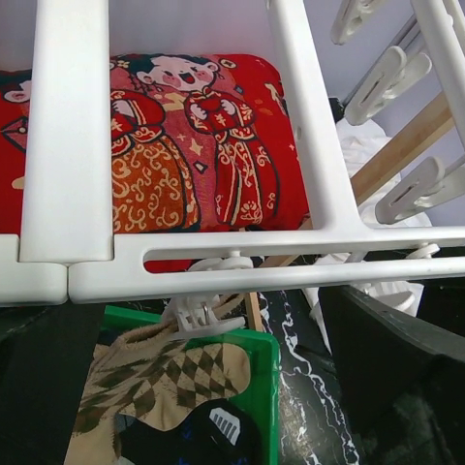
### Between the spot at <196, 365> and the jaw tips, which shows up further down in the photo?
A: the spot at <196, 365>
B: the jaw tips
A

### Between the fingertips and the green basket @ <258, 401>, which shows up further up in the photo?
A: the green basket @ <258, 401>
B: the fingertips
B

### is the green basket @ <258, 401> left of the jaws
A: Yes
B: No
B

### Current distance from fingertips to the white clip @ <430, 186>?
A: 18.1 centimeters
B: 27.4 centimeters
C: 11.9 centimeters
C

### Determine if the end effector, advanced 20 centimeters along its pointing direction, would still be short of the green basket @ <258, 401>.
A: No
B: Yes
A

